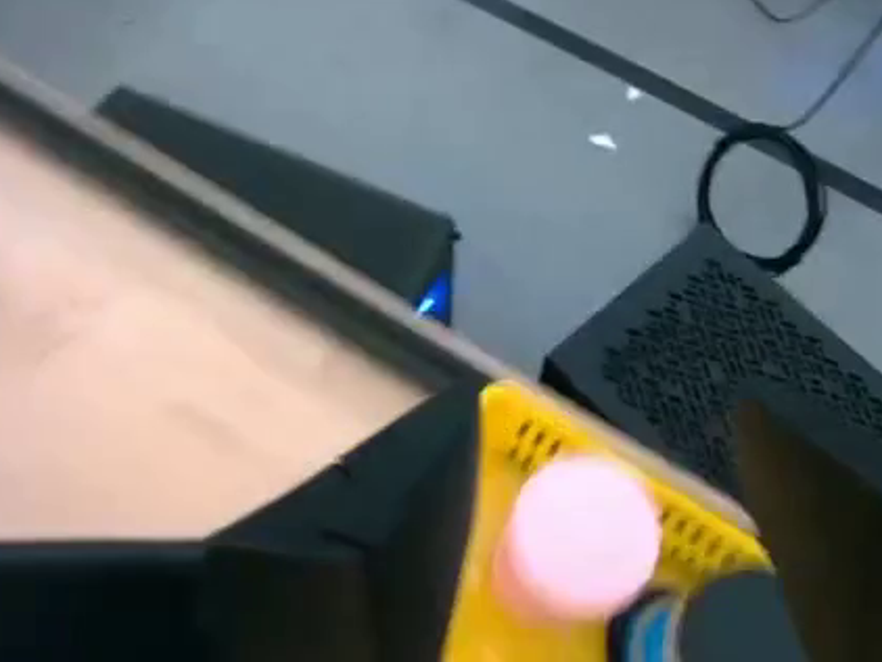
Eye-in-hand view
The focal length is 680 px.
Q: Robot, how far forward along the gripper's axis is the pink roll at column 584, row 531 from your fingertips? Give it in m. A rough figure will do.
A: 0.06 m
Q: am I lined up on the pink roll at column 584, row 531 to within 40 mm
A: No
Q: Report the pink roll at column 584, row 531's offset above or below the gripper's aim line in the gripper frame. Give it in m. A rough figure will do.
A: Down 0.07 m
